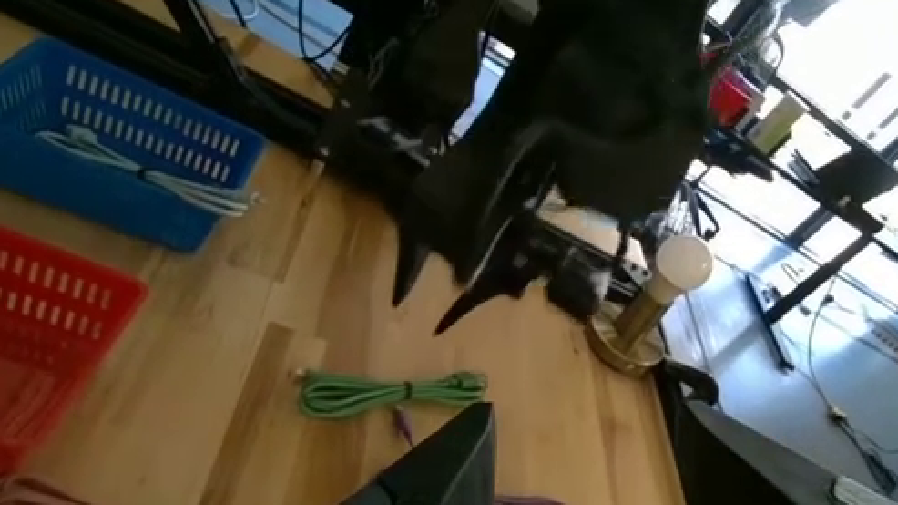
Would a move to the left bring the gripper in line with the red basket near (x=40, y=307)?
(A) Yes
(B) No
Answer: A
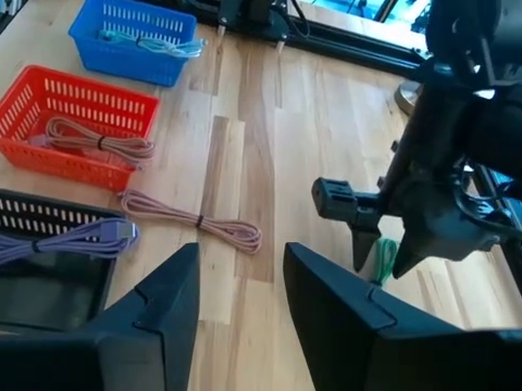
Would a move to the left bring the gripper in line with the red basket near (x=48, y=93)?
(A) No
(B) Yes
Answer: B
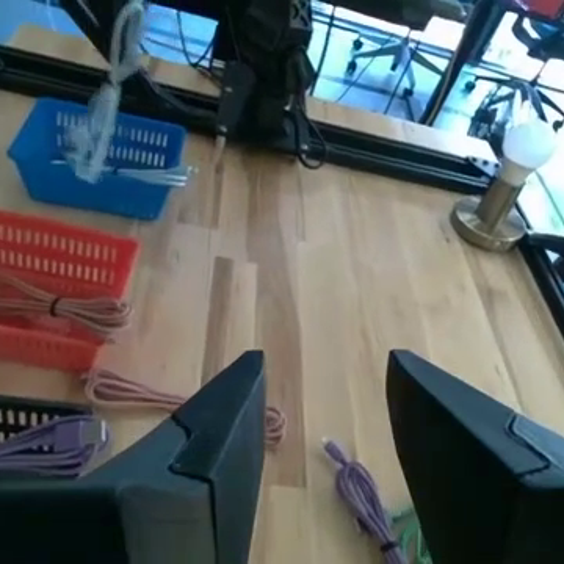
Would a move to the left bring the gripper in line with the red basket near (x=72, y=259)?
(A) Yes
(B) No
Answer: A
